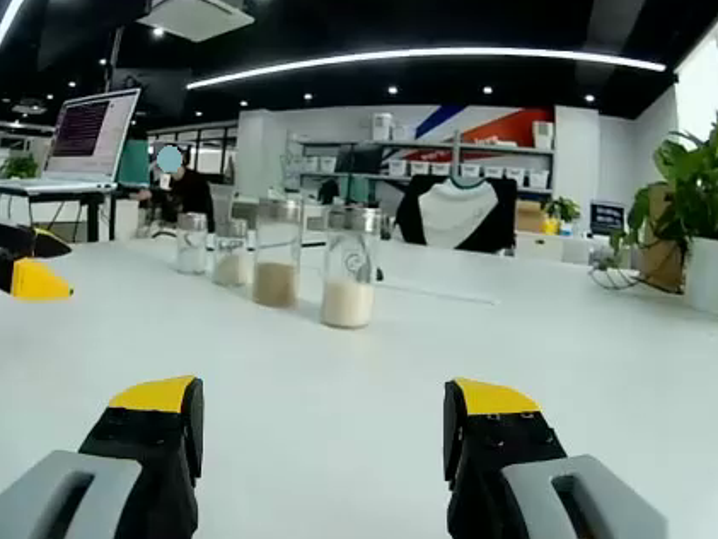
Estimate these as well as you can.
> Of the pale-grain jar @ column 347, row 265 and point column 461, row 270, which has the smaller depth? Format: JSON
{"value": "pale-grain jar @ column 347, row 265"}
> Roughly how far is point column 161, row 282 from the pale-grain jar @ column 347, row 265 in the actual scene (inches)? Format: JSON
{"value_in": 10.4}
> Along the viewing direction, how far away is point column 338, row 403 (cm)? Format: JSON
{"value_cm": 22.6}
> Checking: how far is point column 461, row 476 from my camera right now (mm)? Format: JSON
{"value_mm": 75}
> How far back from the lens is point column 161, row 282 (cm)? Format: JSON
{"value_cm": 43.2}
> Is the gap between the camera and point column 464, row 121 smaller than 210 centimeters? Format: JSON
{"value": false}
